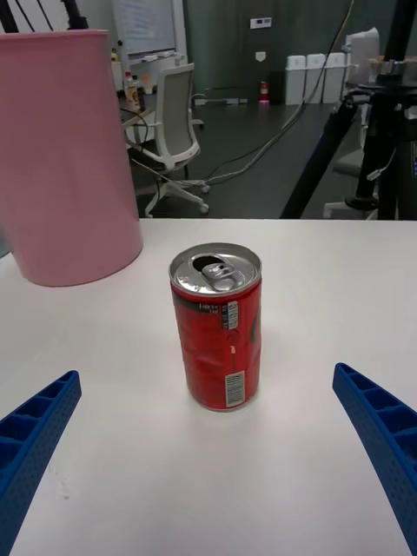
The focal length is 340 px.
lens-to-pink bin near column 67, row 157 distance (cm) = 29.8
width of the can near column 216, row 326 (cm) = 5.0
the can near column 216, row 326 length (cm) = 11.2
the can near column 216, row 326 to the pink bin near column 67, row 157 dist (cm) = 21.6
